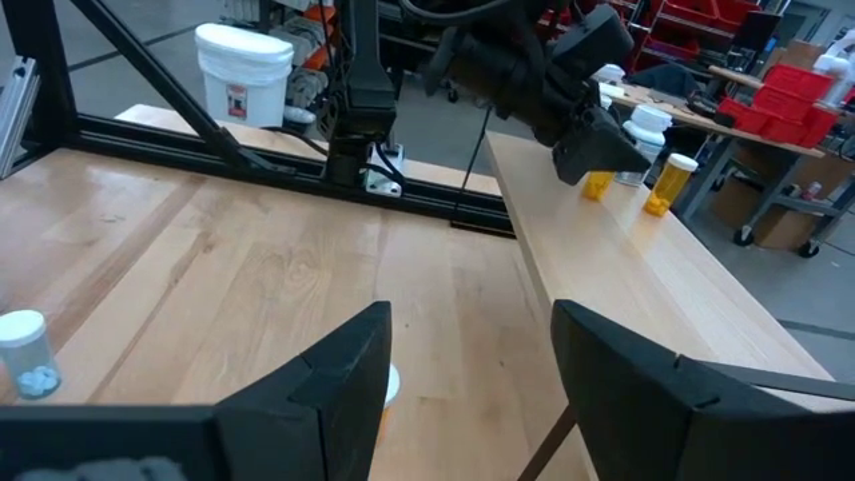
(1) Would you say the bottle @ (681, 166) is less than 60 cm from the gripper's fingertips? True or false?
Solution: true
